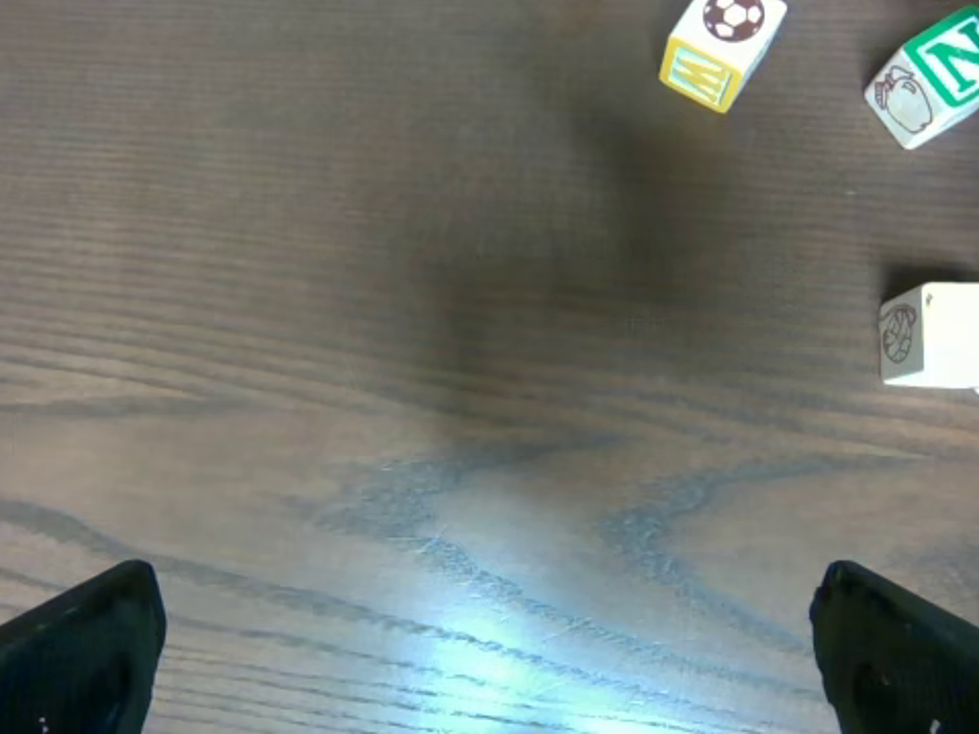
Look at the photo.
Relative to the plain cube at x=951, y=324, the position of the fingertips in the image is lower.
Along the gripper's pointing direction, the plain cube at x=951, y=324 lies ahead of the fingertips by 12.2 centimetres.
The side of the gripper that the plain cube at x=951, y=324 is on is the right.
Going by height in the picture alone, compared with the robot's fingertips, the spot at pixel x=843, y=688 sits lower.
